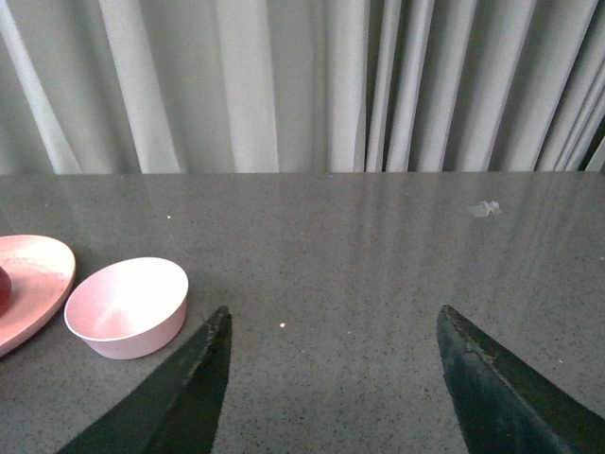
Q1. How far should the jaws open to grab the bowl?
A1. 12.0 cm

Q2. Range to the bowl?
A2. 42.5 cm

